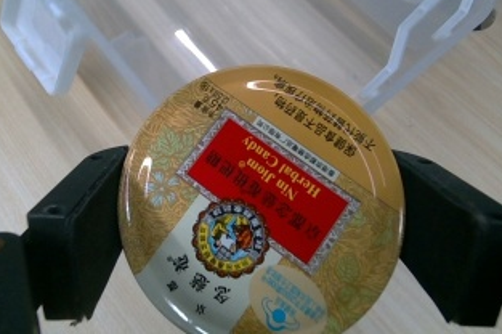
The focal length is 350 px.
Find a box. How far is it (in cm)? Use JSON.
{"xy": [350, 15], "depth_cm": 29.6}
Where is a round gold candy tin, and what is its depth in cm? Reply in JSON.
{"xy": [260, 211], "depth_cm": 7.2}
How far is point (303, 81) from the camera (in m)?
0.077
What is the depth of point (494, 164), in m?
0.256
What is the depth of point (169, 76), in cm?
27.1
